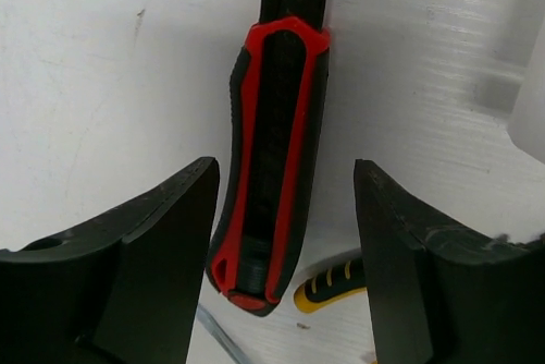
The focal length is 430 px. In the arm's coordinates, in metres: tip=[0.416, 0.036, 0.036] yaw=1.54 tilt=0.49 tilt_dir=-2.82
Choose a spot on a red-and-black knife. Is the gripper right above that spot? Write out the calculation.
Red-and-black knife: pixel (273, 160)
Going straight down, the gripper lands at: (286, 163)
Error right in the image ≈ -0.004 m
Error up in the image ≈ 0.001 m
Image right, in the arm's axes = (cos(yaw), sin(yaw)) = (cos(1.54), sin(1.54)) = (0.031, 1.000)
Image up, in the arm's axes = (-sin(yaw), cos(yaw)) = (-1.000, 0.031)
Move = error right × image right + error up × image up = -0.004 × (0.031, 1.000) + 0.001 × (-1.000, 0.031) = (-0.001, -0.004) m
Target = tip + move = (0.416, 0.036) + (-0.001, -0.004) = (0.415, 0.032) m
Length of the move = √((-0.001)² + (-0.004)²) = 0.004 m
Lined up (within 0.02 m)? 0.004 < 0.02, so yes
